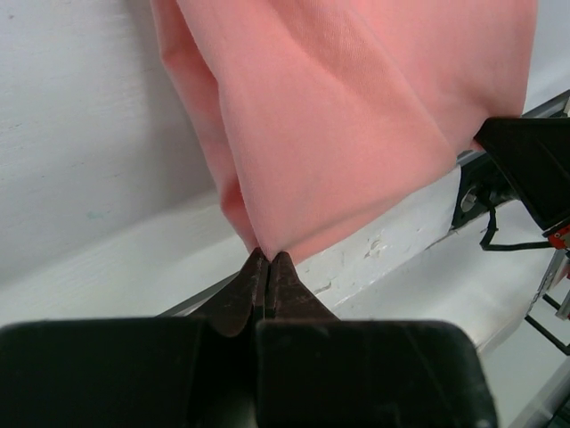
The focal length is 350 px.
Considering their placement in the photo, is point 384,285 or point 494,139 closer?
point 494,139

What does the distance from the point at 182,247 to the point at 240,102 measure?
0.297 ft

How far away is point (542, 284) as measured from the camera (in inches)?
30.22

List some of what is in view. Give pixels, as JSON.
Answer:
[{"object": "pink cloth", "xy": [347, 125]}]

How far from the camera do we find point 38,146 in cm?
13.1

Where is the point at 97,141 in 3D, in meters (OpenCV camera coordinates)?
(-0.078, -0.032, 0.142)

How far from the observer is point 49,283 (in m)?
0.156

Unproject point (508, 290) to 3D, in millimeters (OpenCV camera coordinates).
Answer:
(410, 132, 638)

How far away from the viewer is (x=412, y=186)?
198 millimetres

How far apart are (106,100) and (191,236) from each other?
0.080 metres

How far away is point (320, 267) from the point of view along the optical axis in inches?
10.41

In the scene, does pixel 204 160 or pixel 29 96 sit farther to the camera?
pixel 204 160

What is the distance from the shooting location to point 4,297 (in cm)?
14.8

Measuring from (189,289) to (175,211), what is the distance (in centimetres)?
5.3

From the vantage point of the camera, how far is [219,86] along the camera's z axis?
131mm

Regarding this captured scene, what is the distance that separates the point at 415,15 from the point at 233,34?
0.355 feet

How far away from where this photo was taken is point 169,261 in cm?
18.9

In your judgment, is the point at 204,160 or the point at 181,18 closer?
the point at 181,18
